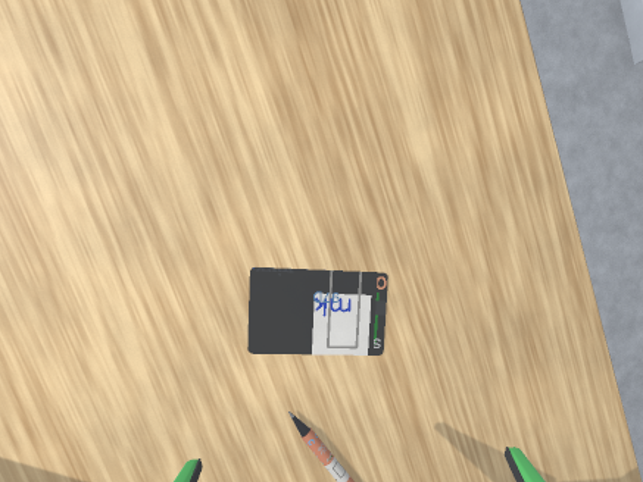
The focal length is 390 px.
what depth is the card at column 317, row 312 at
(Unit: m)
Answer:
0.239 m
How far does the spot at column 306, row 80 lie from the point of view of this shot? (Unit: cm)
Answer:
24.0 cm
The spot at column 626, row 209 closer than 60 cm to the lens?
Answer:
nope
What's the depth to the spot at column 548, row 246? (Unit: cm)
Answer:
24.9 cm
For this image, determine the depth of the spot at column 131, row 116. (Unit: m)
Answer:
0.235 m
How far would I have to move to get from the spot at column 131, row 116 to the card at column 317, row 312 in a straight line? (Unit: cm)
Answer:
15.5 cm
